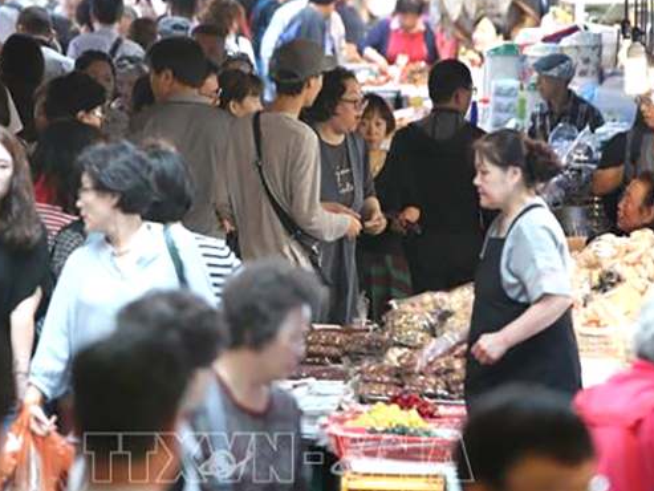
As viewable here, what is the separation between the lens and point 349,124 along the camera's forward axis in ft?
73.6

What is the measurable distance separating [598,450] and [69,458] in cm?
373

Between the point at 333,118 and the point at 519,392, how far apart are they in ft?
45.2

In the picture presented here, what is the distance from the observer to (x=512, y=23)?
36036mm

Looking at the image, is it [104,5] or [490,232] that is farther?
[104,5]

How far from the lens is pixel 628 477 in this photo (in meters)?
10.7

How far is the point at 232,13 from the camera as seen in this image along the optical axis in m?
32.2

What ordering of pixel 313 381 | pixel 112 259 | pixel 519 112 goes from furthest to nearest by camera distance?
pixel 519 112 > pixel 313 381 > pixel 112 259

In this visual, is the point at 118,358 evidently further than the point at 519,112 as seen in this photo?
No

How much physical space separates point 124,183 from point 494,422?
19.6 feet

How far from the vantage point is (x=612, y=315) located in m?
19.2

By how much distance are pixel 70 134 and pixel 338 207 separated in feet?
14.7

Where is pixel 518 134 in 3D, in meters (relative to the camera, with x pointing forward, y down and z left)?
(15.22, -0.36, -0.62)

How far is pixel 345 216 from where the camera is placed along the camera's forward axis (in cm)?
2122

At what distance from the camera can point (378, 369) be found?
17.9 metres

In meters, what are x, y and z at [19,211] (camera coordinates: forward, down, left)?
(15.28, -0.11, 1.00)

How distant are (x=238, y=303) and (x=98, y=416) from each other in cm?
255

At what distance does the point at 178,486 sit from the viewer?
430 inches

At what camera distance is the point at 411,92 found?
118 feet

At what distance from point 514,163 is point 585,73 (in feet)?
44.2

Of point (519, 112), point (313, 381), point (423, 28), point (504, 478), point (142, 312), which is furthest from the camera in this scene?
point (423, 28)

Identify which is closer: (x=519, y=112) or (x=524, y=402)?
(x=524, y=402)

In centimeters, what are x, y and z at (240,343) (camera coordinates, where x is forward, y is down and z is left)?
(1099, 23, 20)
